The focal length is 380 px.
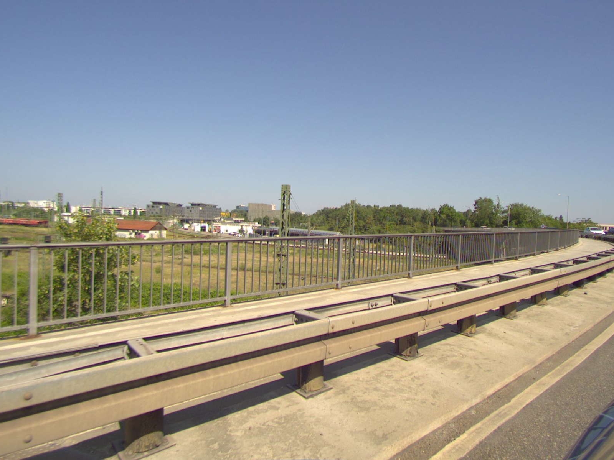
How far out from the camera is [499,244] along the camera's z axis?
12162mm

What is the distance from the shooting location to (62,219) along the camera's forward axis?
665 inches

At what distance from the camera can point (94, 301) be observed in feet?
56.0

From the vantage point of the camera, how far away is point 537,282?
571cm

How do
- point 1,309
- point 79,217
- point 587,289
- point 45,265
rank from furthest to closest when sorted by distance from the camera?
1. point 1,309
2. point 79,217
3. point 587,289
4. point 45,265

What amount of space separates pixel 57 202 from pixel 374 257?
190 feet

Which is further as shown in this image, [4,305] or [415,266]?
[4,305]

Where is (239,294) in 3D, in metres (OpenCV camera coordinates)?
(-7.21, 6.64, 40.61)

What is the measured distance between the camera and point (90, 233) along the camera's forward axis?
1754cm

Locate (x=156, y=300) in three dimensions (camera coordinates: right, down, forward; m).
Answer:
(-15.16, 6.82, 38.39)

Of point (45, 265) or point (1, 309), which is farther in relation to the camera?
point (1, 309)

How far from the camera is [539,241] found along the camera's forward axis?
15372 mm

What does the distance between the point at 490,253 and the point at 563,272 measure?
18.0 ft

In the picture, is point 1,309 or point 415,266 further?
point 1,309

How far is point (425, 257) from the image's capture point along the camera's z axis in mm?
9073

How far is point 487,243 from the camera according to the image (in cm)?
1147

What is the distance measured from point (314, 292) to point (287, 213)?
30077mm

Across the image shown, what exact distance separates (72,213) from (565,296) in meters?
18.1

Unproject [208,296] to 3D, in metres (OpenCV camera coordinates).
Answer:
(-10.11, 6.57, 39.02)

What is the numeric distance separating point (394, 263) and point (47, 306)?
16.6m

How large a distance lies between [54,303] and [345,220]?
22043mm

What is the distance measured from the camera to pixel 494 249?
11941mm

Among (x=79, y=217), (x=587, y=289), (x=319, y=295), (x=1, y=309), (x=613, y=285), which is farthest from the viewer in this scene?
(x=319, y=295)
